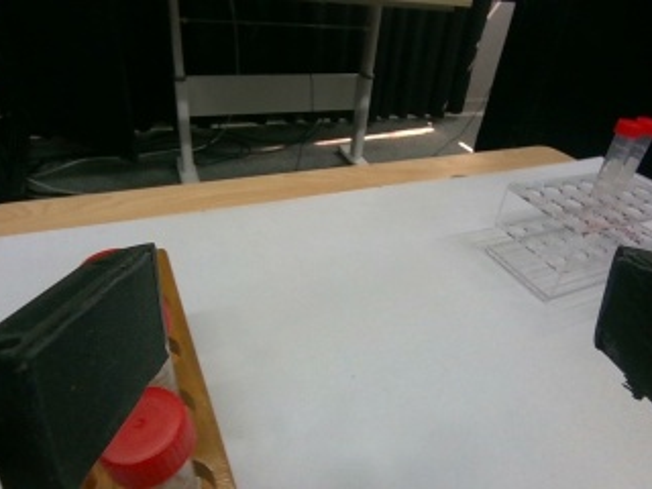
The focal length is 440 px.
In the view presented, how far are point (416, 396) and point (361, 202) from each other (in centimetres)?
24.5

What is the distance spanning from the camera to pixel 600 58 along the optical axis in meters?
1.127

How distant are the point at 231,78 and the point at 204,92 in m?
0.114

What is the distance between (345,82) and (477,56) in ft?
3.796

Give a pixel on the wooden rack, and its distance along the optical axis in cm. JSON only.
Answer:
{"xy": [196, 406], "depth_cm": 16.2}

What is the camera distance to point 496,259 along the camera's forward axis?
410 millimetres

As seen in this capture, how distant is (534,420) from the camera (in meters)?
0.269

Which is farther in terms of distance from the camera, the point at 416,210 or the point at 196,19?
the point at 196,19

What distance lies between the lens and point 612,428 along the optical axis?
26.8 centimetres

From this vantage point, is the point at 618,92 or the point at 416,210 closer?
the point at 416,210

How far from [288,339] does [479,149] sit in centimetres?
156.1

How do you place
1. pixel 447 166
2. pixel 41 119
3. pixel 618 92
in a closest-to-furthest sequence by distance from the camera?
pixel 447 166 → pixel 618 92 → pixel 41 119

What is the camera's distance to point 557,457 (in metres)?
0.250

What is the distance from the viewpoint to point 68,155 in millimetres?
1869

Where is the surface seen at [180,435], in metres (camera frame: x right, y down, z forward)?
(-0.047, 0.062, 0.144)

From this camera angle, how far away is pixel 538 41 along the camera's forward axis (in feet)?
4.301

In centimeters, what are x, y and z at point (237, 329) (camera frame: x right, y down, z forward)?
(-6.2, 5.9, 31.2)

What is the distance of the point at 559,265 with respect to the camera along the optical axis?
356mm
